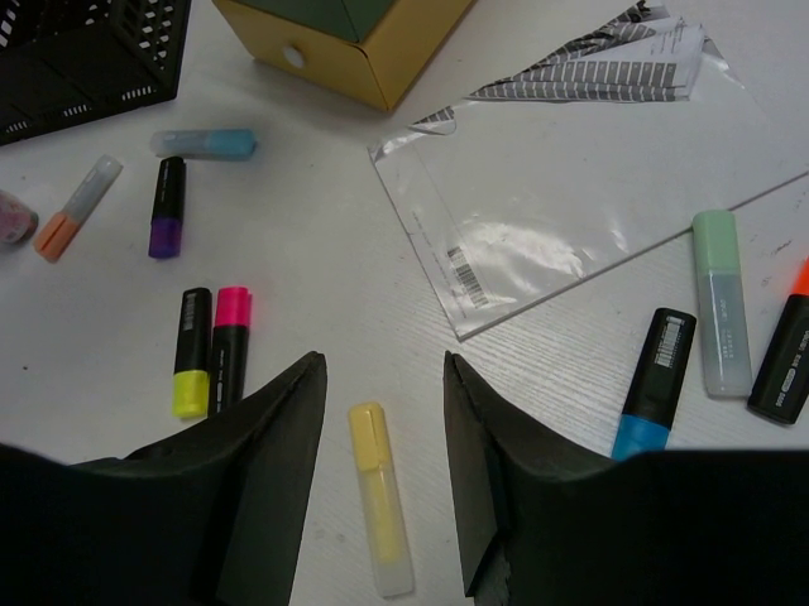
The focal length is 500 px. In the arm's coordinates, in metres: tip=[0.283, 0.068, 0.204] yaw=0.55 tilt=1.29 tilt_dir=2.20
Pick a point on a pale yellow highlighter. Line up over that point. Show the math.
Pale yellow highlighter: at (367, 417)
Going straight down, the gripper lands at: (470, 444)
Offset right in the picture ~ -0.065 m
Offset up in the picture ~ 0.018 m
Picture right, in the arm's axes = (cos(yaw), sin(yaw)) = (cos(0.55), sin(0.55)) = (0.853, 0.523)
Picture up, in the arm's axes = (-sin(yaw), cos(yaw)) = (-0.523, 0.853)
Move = offset right * picture right + offset up * picture up = -0.065 * (0.853, 0.523) + 0.018 * (-0.523, 0.853) = (-0.065, -0.019) m
New position = tip + move = (0.283, 0.068) + (-0.065, -0.019) = (0.218, 0.049) m
Distance to move = sqrt((-0.065)**2 + (-0.019)**2) = 0.068 m
Lined up to begin with (within 0.02 m)? 0.068 >= 0.02, so no
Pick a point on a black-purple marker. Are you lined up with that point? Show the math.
Black-purple marker: at (170, 196)
Going straight down, the gripper lands at: (470, 444)
Offset right in the picture ~ -0.262 m
Offset up in the picture ~ 0.224 m
Picture right, in the arm's axes = (cos(yaw), sin(yaw)) = (cos(0.55), sin(0.55)) = (0.853, 0.523)
Picture up, in the arm's axes = (-sin(yaw), cos(yaw)) = (-0.523, 0.853)
Move = offset right * picture right + offset up * picture up = -0.262 * (0.853, 0.523) + 0.224 * (-0.523, 0.853) = (-0.341, 0.054) m
New position = tip + move = (0.283, 0.068) + (-0.341, 0.054) = (-0.058, 0.122) m
Distance to move = sqrt((-0.341)**2 + 0.054**2) = 0.345 m
Lined up (within 0.02 m)? 0.345 >= 0.02, so no
